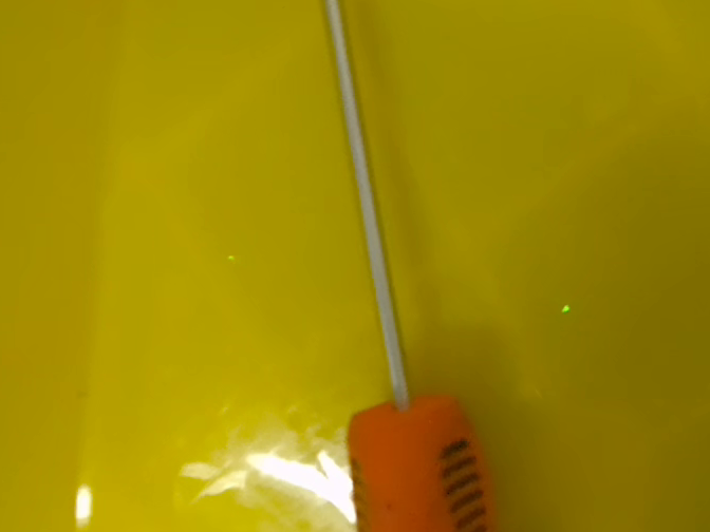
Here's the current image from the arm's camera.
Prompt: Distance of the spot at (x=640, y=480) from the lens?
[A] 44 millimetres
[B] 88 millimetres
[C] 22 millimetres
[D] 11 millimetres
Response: [B] 88 millimetres

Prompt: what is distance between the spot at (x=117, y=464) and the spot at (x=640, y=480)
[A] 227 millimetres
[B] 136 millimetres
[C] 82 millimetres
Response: [C] 82 millimetres

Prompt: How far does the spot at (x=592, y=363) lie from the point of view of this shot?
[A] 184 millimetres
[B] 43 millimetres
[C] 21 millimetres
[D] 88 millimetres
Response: [D] 88 millimetres

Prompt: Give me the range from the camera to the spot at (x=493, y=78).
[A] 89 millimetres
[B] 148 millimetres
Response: [A] 89 millimetres

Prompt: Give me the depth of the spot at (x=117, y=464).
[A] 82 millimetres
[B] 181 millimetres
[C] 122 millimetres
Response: [C] 122 millimetres

